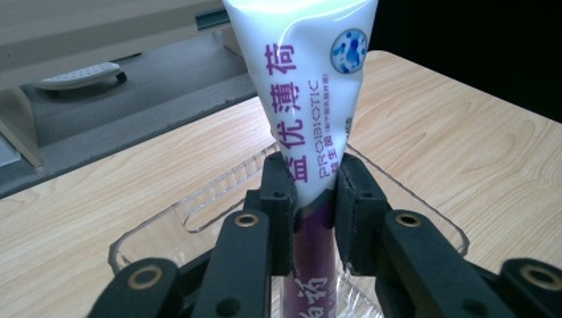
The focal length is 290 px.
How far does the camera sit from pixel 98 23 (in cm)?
103.6

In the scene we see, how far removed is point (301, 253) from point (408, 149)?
0.811 ft

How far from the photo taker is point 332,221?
0.095m

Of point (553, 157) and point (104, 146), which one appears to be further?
point (104, 146)

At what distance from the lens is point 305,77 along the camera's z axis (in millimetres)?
79

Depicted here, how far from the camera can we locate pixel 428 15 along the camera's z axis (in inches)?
47.23

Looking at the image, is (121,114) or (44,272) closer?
(44,272)

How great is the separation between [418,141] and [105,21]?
118.6 cm

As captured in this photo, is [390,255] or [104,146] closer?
[390,255]

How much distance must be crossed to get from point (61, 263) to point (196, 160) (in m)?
0.139

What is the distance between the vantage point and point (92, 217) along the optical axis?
253 millimetres

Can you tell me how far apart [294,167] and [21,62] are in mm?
1285

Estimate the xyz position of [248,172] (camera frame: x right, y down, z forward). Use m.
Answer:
(-0.015, 0.006, 0.135)

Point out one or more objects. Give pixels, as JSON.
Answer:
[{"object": "clear plastic box", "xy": [165, 229]}]

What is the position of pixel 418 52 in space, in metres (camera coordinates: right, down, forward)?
(0.633, -0.495, 1.323)

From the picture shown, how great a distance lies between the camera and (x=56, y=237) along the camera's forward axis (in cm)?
24.0

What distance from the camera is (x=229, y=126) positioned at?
13.39 inches

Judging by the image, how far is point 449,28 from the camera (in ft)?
3.747
